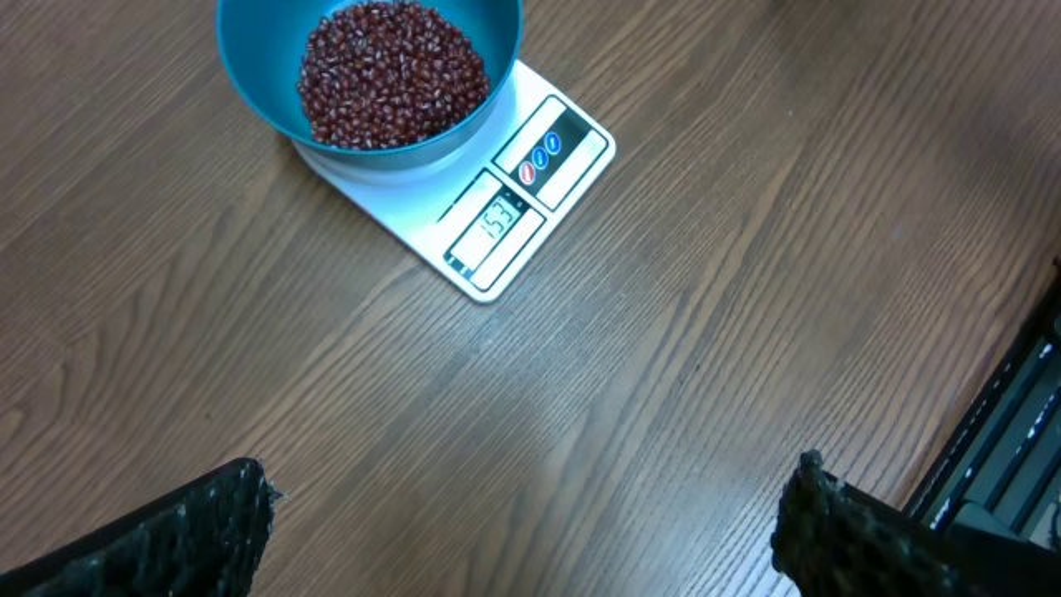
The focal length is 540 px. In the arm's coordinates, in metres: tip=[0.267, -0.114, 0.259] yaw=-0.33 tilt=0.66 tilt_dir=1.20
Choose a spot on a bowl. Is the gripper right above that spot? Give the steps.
Bowl: at (267, 27)
Going straight down, the gripper lands at: (514, 432)
Offset right in the picture ≈ -0.155 m
Offset up in the picture ≈ 0.240 m
Picture right, in the arm's axes = (cos(yaw), sin(yaw)) = (cos(-0.33), sin(-0.33)) = (0.946, -0.324)
Picture up, in the arm's axes = (-sin(yaw), cos(yaw)) = (0.324, 0.946)
Move = offset right · picture right + offset up · picture up = -0.155 · (0.946, -0.324) + 0.240 · (0.324, 0.946) = (-0.069, 0.277) m
Target = tip + move = (0.267, -0.114) + (-0.069, 0.277) = (0.198, 0.163) m
Distance to move = √((-0.069)² + 0.277²) = 0.285 m
Lined up (within 0.02 m)? 0.285 ≥ 0.02, so no
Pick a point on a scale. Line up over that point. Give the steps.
Scale: at (476, 206)
Going straight down, the gripper lands at: (514, 432)
Offset right in the picture ≈ -0.029 m
Offset up in the picture ≈ 0.149 m
Picture right, in the arm's axes = (cos(yaw), sin(yaw)) = (cos(-0.33), sin(-0.33)) = (0.946, -0.324)
Picture up, in the arm's axes = (-sin(yaw), cos(yaw)) = (0.324, 0.946)
Move = offset right · picture right + offset up · picture up = -0.029 · (0.946, -0.324) + 0.149 · (0.324, 0.946) = (0.021, 0.150) m
Target = tip + move = (0.267, -0.114) + (0.021, 0.150) = (0.288, 0.036) m
Distance to move = √(0.021² + 0.150²) = 0.151 m
Lined up to begin with (within 0.02 m)? 0.151 ≥ 0.02, so no
